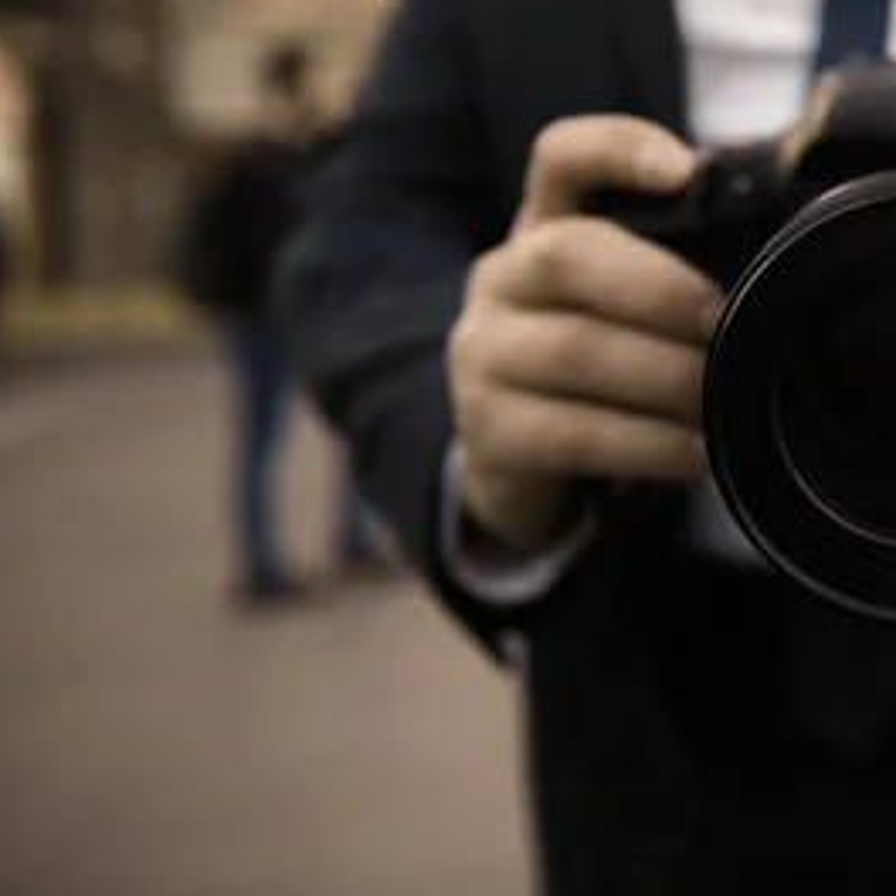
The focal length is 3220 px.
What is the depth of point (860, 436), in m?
1.234
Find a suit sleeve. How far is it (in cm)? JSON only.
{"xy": [402, 242], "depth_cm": 150.5}
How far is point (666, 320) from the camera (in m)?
1.309
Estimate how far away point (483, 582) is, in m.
1.450
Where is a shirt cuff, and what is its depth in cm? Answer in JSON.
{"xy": [497, 558], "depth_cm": 145.3}
